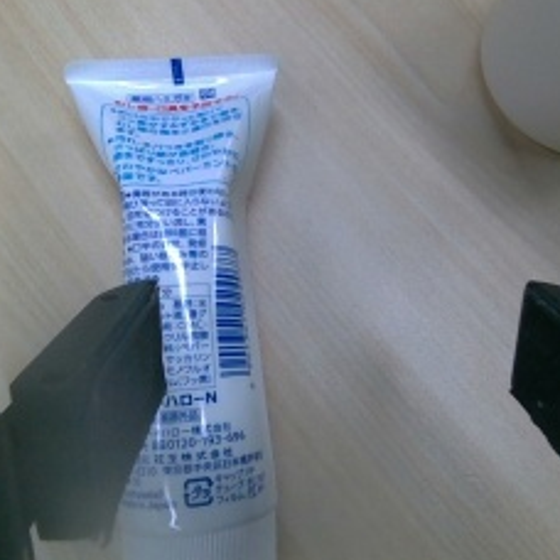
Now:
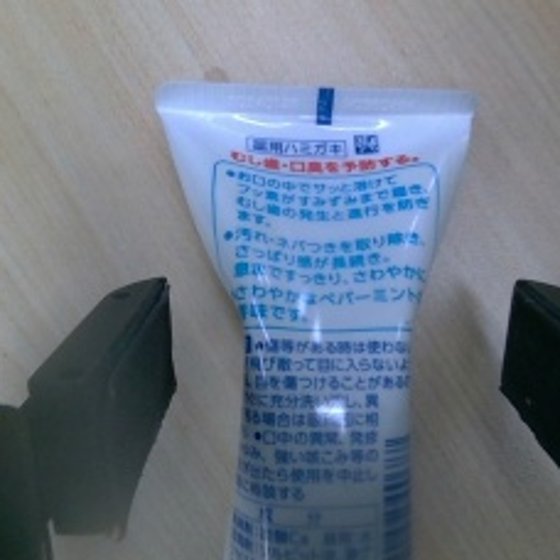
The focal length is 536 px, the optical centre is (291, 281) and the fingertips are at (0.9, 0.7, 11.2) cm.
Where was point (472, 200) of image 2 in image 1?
[295, 135]
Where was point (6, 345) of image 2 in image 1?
out of view
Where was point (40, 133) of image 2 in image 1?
out of view
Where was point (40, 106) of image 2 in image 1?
out of view
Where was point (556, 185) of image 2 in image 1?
[350, 120]
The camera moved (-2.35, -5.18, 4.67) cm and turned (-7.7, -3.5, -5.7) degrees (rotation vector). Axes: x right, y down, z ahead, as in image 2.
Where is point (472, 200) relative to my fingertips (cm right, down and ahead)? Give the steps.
In image 1: (295, 135)
Lens distortion: small
Without the rotation = (295, 135) rotated by (7.7, 3.5, 5.7) degrees = (348, 57)
Parallax in y = 57 - 200 = -143 px
Pixels from centre = 57 - 281 = -224 px
Depth = (focal length * move down - pixels from centre * move ahead) / parallax = (536 * (-5.18) - (-224) * 4.67) / (-143) = (-2776.48 - (-1046.08)) / (-143) = -1730.4 / (-143) = 12.1 cm
Right of the camera = (x - centre x) * depth / focal length = (472 - 291) * 12.1 / 536 = 4.1 cm
Down from the camera = (y - centre y) * depth / focal length = (200 - 281) * 12.1 / 536 = -1.8 cm
From the fingertips = (right, down, depth) - fingertips = (4.1, -1.8, 12.1) - (0.9, 0.7, 11.2) = (3.2, -2.5, 0.9) cm
Would closing now pinch that exact spot? no
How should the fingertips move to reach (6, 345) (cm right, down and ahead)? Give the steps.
In image 1: out of view, so can't triangulate
Depth ≈ 12.2 cm
Right of the camera = (x - centre x) * depth / focal length = (6 - 291) * 12.2 / 536 = -6.5 cm
Down from the camera = (y - centre y) * depth / focal length = (345 - 281) * 12.2 / 536 = 1.5 cm
From the fingertips = (right, down, depth) - fingertips = (-6.5, 1.5, 12.2) - (0.9, 0.7, 11.2) = (-7.4, 0.8, 1.0) cm
Would closing now pinch that exact spot? no
